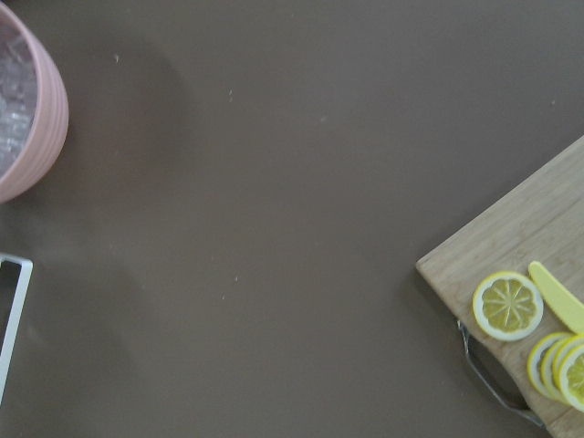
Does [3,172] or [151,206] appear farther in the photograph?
[151,206]

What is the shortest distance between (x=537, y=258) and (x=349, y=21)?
0.27 m

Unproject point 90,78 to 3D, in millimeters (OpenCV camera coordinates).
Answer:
(-203, -143, 426)

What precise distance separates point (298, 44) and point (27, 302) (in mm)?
368

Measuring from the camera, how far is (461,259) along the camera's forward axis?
0.37 meters

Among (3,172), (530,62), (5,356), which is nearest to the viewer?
(3,172)

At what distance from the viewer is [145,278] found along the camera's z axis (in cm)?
41.0

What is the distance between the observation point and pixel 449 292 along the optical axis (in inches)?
14.46

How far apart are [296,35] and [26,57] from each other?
9.34 inches

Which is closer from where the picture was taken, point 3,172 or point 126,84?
point 3,172

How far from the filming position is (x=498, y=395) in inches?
14.75

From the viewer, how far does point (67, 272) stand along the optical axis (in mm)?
417

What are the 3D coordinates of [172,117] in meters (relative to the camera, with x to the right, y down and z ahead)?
(-0.118, -0.102, 0.416)

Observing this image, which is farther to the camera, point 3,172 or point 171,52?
point 171,52

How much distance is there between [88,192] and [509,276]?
0.40 meters

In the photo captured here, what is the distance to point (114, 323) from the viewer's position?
1.345 ft

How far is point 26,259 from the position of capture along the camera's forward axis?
421 millimetres

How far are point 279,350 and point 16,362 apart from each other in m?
0.26

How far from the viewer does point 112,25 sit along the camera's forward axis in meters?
0.43

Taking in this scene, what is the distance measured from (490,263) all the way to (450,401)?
0.13m

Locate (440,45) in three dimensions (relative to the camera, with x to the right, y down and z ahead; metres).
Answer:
(0.138, -0.165, 0.396)

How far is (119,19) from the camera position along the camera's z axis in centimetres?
42.7

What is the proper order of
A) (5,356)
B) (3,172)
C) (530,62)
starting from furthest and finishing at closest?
1. (5,356)
2. (530,62)
3. (3,172)
